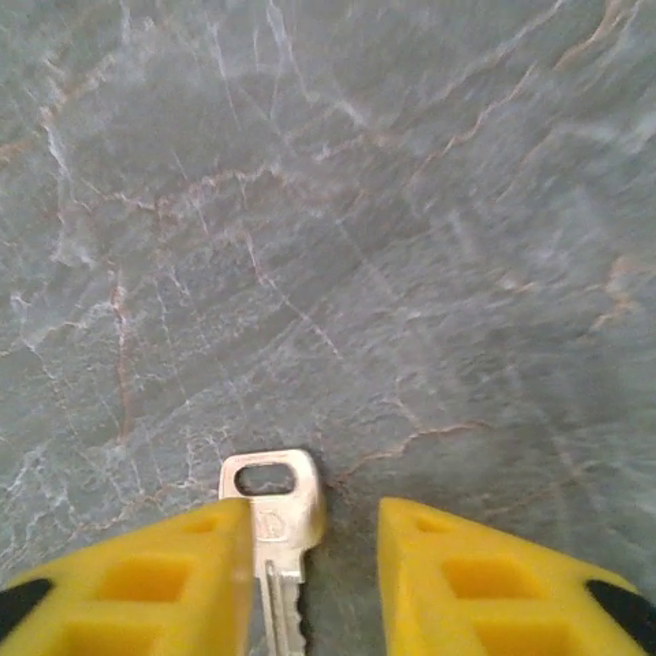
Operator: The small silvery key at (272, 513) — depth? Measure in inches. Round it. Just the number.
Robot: 4
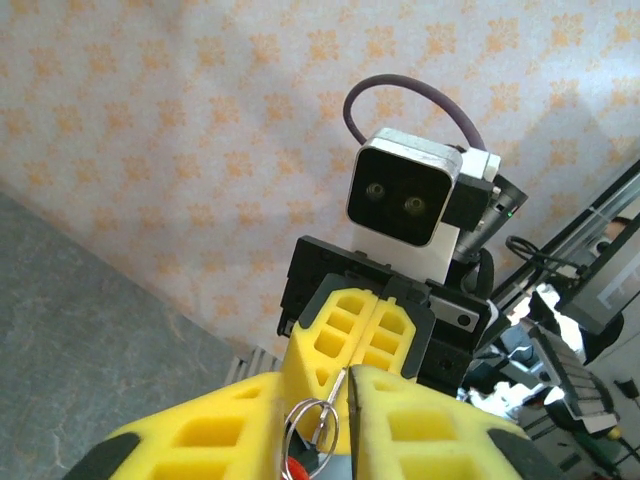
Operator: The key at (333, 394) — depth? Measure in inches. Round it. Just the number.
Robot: 5
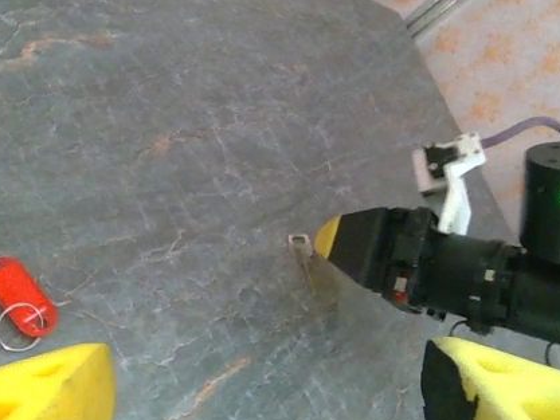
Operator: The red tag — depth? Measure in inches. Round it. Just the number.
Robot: 11
